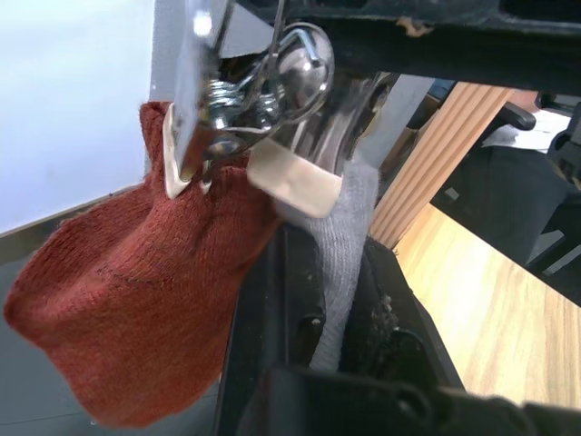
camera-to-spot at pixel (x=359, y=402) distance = 0.047 meters
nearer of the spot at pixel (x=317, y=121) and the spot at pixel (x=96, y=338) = the spot at pixel (x=317, y=121)
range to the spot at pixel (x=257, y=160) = 0.065 meters
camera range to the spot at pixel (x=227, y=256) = 0.087 meters
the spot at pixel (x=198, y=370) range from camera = 0.104 meters
